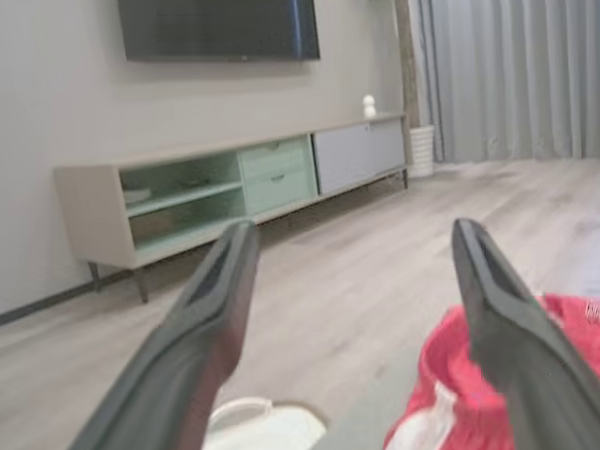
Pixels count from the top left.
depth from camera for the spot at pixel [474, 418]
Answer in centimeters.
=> Around 28.7 centimeters.
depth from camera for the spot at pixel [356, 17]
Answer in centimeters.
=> Around 324.0 centimeters.
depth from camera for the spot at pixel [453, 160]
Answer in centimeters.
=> Around 403.1 centimeters.
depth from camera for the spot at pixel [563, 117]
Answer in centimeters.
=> Around 341.1 centimeters.
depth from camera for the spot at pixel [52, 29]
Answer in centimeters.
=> Around 186.3 centimeters.
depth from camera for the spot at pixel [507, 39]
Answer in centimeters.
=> Around 352.8 centimeters.
